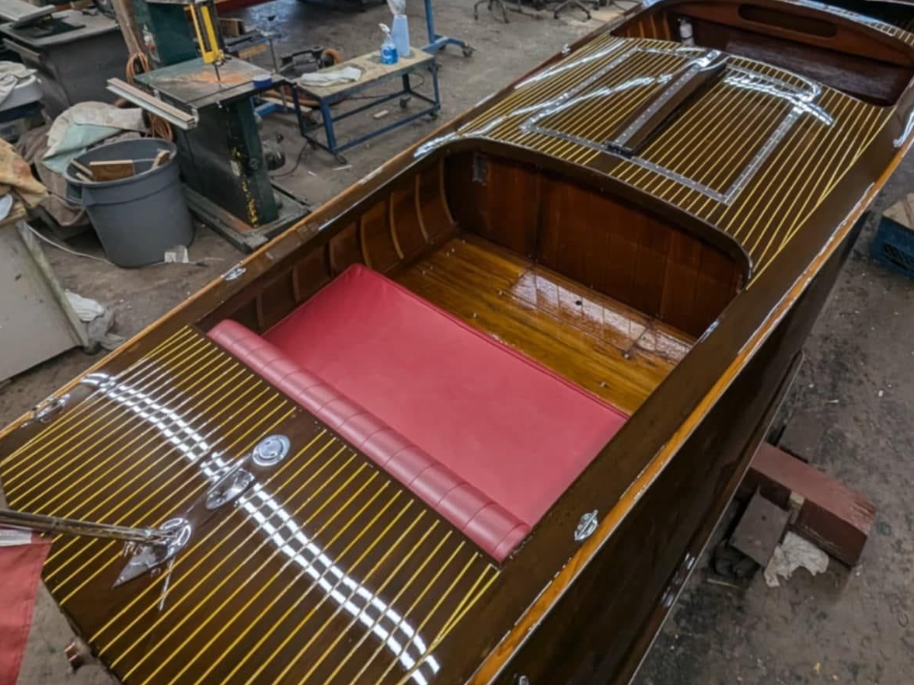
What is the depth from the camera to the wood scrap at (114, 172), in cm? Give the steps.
Opposite edges: (90, 172), (135, 170)
True size parallel to the image plane ≈ 21.8 cm
Size in the image = √((135 - 90)² + (172 - 170)²) = 45 px
Focal length ≈ 670 px
Distance from the camera = focal length × true size / size in the image = 670 × 21.8 / 45 = 324.6 cm
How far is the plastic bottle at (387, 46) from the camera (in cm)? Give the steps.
Opposite edges: (387, 25), (386, 65)
True size parallel to the image plane ≈ 26.1 cm
Size in the image = √((387 - 386)² + (65 - 25)²) = 40 px
Distance from the camera = focal length × true size / size in the image = 670 × 26.1 / 40 = 437.2 cm
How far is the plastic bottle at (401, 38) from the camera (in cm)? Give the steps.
Opposite edges: (398, 14), (402, 58)
True size parallel to the image plane ≈ 29.8 cm
Size in the image = √((402 - 398)² + (58 - 14)²) = 44 px
Distance from the camera = focal length × true size / size in the image = 670 × 29.8 / 44 = 453.8 cm
